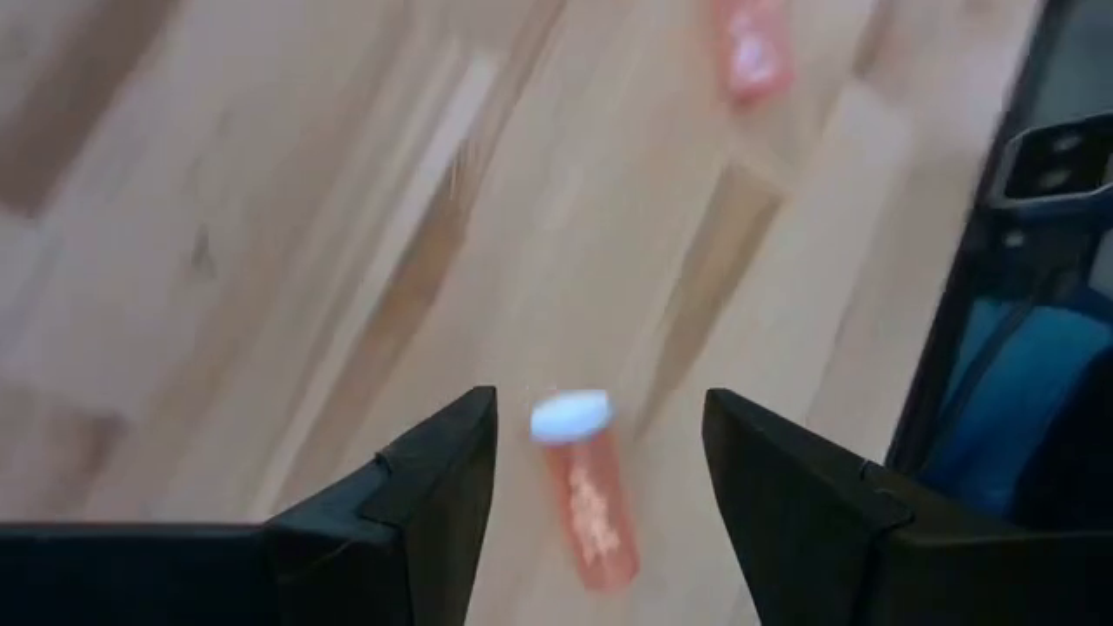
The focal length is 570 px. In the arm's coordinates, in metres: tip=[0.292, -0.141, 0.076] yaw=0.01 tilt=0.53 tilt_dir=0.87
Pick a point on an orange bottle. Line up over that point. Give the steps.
Orange bottle: pixel (569, 425)
Spot straight below the gripper: (497, 383)
Error right in the picture ~ 0.024 m
Error up in the picture ~ -0.014 m
Picture right, in the arm's axes = (cos(yaw), sin(yaw)) = (cos(0.01), sin(0.01)) = (1.000, 0.010)
Picture up, in the arm's axes = (-sin(yaw), cos(yaw)) = (-0.010, 1.000)
Move = error right * picture right + error up * picture up = 0.024 * (1.000, 0.010) + (-0.014) * (-0.010, 1.000) = (0.024, -0.014) m
Goal = tip + move = (0.292, -0.141) + (0.024, -0.014) = (0.316, -0.155) m
Length of the move = sqrt(0.024**2 + (-0.014)**2) = 0.028 m
Lined up before the move (within 0.02 m)? 0.028 >= 0.02, so no
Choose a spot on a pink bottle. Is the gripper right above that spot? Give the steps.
Pink bottle: pixel (759, 59)
Spot straight below the gripper: (497, 383)
Error right in the picture ~ 0.109 m
Error up in the picture ~ 0.130 m
Picture right, in the arm's axes = (cos(yaw), sin(yaw)) = (cos(0.01), sin(0.01)) = (1.000, 0.010)
Picture up, in the arm's axes = (-sin(yaw), cos(yaw)) = (-0.010, 1.000)
Move = error right * picture right + error up * picture up = 0.109 * (1.000, 0.010) + 0.130 * (-0.010, 1.000) = (0.108, 0.131) m
Goal = tip + move = (0.292, -0.141) + (0.108, 0.131) = (0.400, -0.010) m
Length of the move = sqrt(0.108**2 + 0.131**2) = 0.170 m
Lined up (within 0.02 m)? 0.170 >= 0.02, so no
